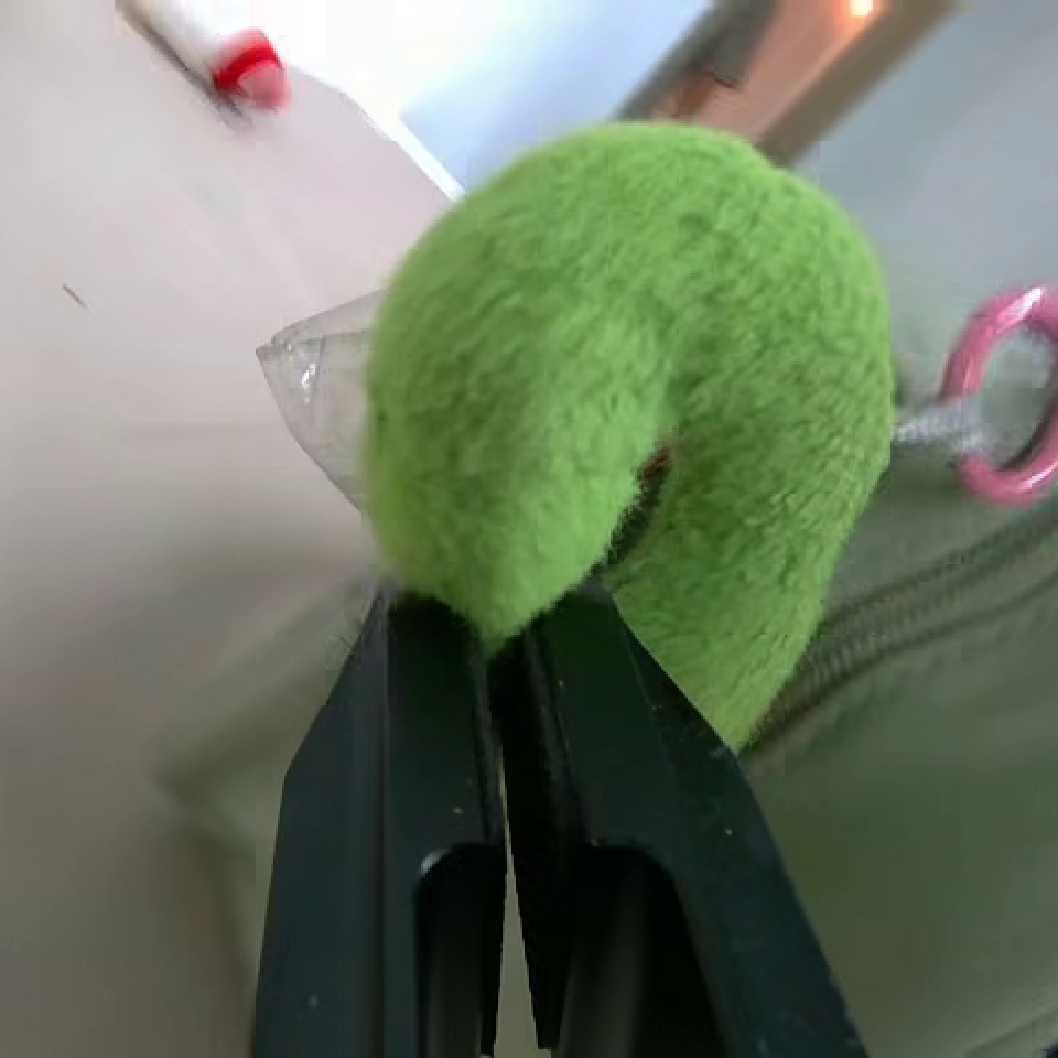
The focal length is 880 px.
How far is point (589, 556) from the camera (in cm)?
7.5
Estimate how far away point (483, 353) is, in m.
0.068
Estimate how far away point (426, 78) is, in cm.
82.1
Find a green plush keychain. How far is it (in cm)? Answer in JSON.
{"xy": [644, 292], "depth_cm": 7.1}
